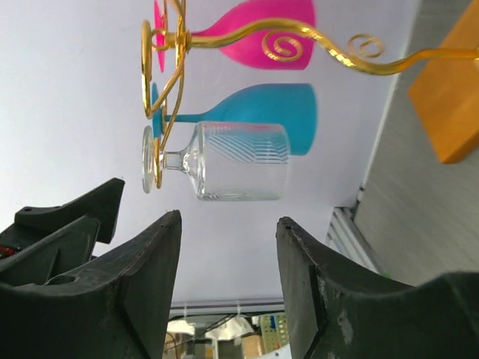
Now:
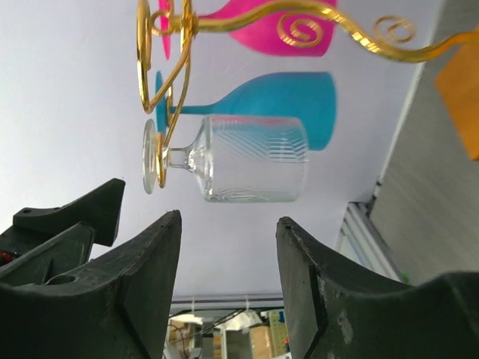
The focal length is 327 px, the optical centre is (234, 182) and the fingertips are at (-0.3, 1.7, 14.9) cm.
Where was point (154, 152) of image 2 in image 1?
[152, 155]
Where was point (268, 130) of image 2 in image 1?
[254, 134]
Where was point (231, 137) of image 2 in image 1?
[221, 141]
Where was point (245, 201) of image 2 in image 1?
[234, 199]
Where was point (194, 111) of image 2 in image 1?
[187, 119]
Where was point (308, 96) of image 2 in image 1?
[291, 105]
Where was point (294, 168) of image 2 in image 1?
[278, 168]
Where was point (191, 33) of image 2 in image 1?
[184, 49]
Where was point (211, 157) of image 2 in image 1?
[203, 159]
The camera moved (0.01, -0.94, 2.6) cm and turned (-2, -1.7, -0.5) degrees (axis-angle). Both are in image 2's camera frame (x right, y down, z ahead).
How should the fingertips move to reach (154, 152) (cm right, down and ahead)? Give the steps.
Same point in image 1: (152, 155)
Lens distortion: small
Without the rotation = (152, 155) rotated by (2, 1.7, 0.5) degrees = (162, 143)
Disparity in y = 143 − 152 = -9 px, too small to triangulate
Estimated depth ≈ 23.8 cm
Right of the camera = (x − centre x) × depth / focal length = (154 − 234) × 23.8 / 327 = -5.8 cm
Down from the camera = (y − centre y) × depth / focal length = (152 − 182) × 23.8 / 327 = -2.2 cm
Offset = (right, down, depth) − fingertips = (-5.8, -2.2, 23.8) − (-0.3, 1.7, 14.9) = (-5.5, -3.9, 8.9) cm
Between the fingers? no
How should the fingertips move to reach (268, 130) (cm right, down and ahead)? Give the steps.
Same point in image 1: (254, 134)
Lens distortion: small
Without the rotation = (254, 134) rotated by (2, 1.7, 0.5) degrees = (264, 122)
Disparity in y = 122 − 130 = -8 px, too small to triangulate
Estimated depth ≈ 23.8 cm
Right of the camera = (x − centre x) × depth / focal length = (268 − 234) × 23.8 / 327 = 2.5 cm
Down from the camera = (y − centre y) × depth / focal length = (130 − 182) × 23.8 / 327 = -3.8 cm
Offset = (right, down, depth) − fingertips = (2.5, -3.8, 23.8) − (-0.3, 1.7, 14.9) = (2.8, -5.5, 8.9) cm
Between the fingers? no
